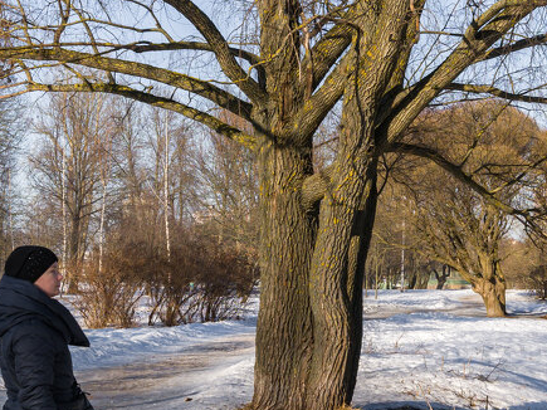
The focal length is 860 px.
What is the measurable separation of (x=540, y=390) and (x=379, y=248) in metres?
16.8

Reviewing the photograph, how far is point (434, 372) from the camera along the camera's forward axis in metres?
12.4

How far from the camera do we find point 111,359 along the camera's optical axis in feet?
54.2

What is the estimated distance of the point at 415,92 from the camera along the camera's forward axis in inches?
319

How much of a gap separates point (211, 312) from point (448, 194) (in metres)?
7.96

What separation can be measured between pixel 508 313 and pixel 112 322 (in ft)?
42.7

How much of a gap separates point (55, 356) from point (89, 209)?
38.7 meters

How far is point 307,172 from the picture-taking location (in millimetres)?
8427

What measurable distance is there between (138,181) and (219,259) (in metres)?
12.6

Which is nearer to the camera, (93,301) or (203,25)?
(203,25)

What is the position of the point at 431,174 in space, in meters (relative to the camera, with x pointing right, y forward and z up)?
(3.26, 17.29, 0.63)

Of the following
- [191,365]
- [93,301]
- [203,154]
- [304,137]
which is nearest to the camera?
[304,137]

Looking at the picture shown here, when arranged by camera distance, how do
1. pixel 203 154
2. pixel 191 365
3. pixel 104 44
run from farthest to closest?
pixel 203 154
pixel 191 365
pixel 104 44

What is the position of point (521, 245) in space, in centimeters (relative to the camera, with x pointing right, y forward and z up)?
(1069, 3580, -176)

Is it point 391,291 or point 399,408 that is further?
point 391,291

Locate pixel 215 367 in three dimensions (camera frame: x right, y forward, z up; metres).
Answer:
(-0.93, 14.43, -2.73)

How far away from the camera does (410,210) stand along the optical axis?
1004 inches

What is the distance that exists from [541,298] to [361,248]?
92.4ft

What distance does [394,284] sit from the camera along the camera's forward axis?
66.3 metres

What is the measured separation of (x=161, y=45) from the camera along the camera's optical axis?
7232 millimetres

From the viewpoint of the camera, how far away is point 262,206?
27.8ft

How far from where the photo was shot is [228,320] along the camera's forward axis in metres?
26.1

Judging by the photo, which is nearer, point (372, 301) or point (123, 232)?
point (123, 232)
